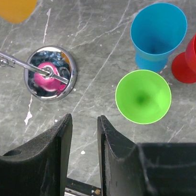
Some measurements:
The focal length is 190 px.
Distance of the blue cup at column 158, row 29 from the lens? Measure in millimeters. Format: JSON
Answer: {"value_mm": 351}
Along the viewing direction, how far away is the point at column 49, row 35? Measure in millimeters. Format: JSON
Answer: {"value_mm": 502}
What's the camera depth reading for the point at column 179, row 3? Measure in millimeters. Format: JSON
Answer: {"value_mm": 442}
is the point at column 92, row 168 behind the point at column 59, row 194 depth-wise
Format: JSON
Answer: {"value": true}
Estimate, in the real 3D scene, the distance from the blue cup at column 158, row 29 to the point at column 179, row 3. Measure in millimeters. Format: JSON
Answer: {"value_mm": 155}
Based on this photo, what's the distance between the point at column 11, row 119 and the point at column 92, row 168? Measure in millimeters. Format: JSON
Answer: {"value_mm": 259}
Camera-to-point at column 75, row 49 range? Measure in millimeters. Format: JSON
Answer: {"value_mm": 486}
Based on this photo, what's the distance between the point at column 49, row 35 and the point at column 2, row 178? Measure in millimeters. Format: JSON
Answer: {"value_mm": 510}
